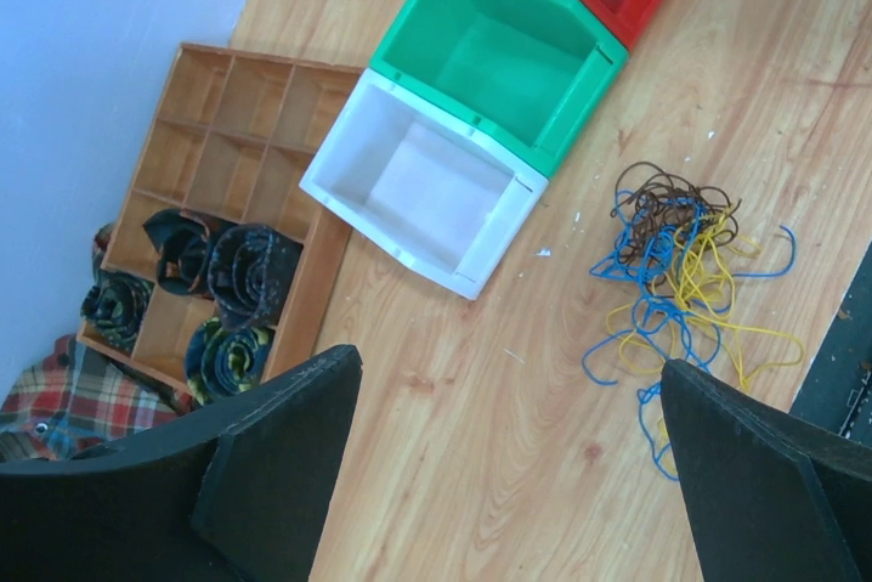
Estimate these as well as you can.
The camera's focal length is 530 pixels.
As seen in the picture, which way should the gripper move horizontally to make room between itself and the red bin at (628, 26)?
left
Quick check: is the green bin at (514, 62) more than 0.3 m away from the fingertips on the gripper, as the crow flies? True or false?
True.
